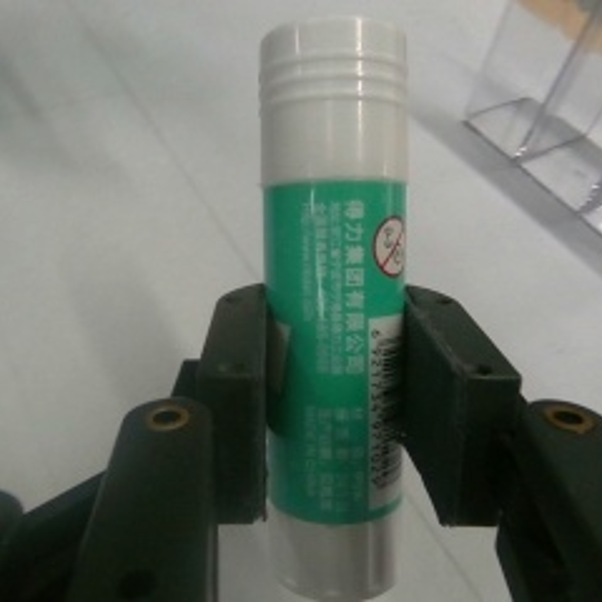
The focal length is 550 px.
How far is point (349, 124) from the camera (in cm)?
8.5
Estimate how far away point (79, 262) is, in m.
0.211
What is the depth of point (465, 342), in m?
0.081
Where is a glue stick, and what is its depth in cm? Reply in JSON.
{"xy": [332, 58], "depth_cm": 8.5}
